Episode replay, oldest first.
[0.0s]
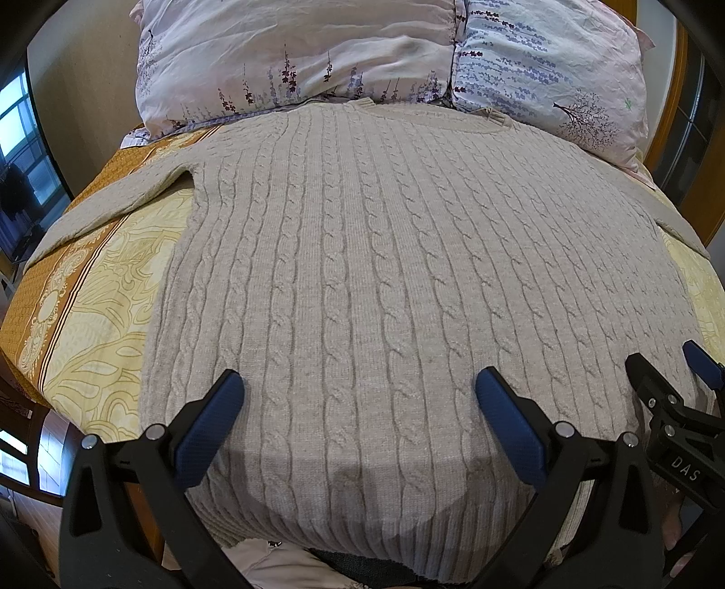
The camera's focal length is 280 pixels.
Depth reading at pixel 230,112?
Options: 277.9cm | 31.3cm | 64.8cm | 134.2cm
31.3cm
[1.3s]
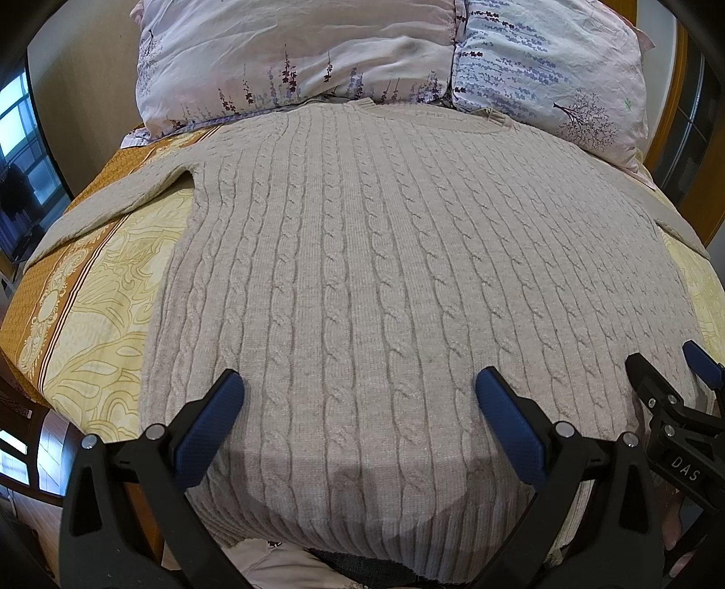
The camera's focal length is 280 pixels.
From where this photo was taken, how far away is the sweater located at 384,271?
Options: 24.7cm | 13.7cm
13.7cm
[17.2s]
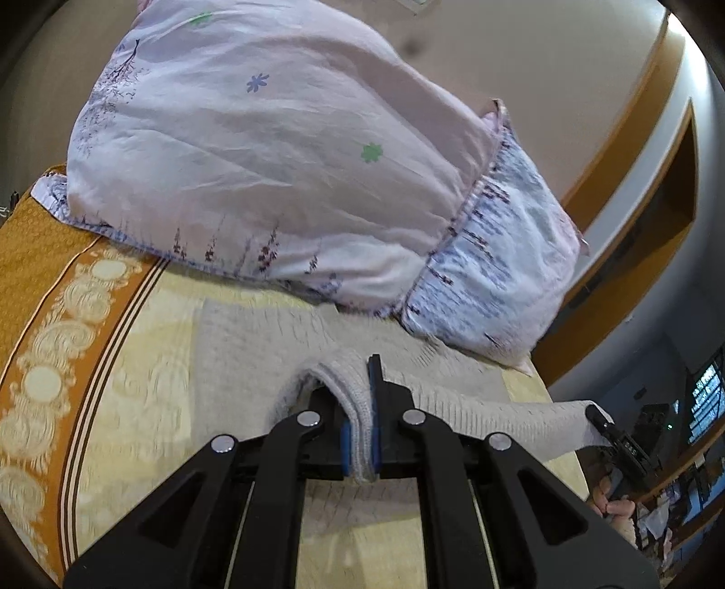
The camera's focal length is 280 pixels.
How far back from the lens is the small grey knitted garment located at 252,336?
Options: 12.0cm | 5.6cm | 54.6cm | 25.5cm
25.5cm
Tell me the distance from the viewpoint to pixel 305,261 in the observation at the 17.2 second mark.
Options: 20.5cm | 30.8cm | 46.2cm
30.8cm
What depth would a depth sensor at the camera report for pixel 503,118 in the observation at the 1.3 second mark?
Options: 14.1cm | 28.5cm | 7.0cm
28.5cm
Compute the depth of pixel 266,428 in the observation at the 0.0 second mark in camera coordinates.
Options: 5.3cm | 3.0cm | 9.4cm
9.4cm
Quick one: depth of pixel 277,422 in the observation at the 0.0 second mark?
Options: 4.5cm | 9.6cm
9.6cm
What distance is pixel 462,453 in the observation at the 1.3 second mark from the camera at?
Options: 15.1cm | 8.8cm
8.8cm
